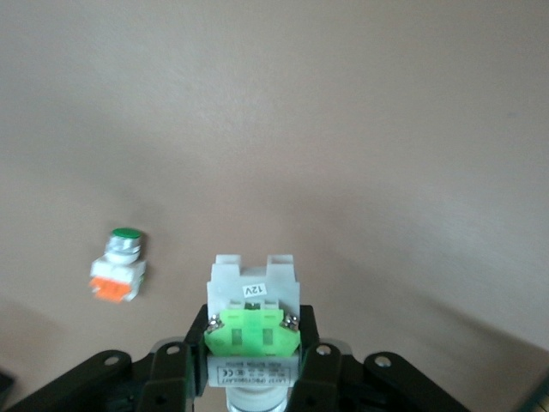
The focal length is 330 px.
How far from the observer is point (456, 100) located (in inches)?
11.51

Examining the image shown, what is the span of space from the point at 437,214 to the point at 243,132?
19.6 cm

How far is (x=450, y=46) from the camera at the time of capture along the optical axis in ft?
0.933

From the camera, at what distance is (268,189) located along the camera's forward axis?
12.16 inches

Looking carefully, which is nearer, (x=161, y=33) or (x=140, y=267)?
(x=161, y=33)

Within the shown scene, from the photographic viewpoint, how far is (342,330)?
0.333m

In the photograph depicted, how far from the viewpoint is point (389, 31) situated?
11.13 inches

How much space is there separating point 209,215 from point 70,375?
8.56 inches

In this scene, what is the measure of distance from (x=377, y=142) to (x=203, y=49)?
6.82 inches

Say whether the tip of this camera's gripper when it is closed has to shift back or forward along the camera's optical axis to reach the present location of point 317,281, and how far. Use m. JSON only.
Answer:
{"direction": "forward", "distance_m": 0.160}

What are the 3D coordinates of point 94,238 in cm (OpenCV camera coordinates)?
(-17.7, 2.8, 32.0)

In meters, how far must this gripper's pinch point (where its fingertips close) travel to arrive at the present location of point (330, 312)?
0.182

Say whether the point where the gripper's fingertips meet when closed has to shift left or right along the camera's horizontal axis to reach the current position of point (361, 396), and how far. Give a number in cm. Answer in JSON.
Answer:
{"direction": "right", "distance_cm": 3.7}

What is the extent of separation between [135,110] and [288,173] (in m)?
0.149

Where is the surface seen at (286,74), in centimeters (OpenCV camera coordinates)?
(0.8, -11.9, 29.0)

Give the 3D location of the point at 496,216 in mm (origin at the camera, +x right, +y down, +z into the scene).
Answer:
(206, 7, 310)

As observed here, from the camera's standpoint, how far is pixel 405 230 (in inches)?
12.36

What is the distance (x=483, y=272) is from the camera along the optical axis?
1.050 feet

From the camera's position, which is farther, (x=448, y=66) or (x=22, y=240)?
(x=22, y=240)

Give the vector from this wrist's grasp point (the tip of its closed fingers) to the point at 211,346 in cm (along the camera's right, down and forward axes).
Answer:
(-1.5, -0.9, -3.6)

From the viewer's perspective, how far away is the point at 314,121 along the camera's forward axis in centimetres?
29.7

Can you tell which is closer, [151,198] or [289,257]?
[289,257]

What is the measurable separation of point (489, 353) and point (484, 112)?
238 mm

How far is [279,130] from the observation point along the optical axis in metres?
0.299

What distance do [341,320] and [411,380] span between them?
241mm

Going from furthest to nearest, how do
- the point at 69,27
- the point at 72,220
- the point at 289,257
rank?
the point at 72,220, the point at 69,27, the point at 289,257

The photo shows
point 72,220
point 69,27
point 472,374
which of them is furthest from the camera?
point 472,374
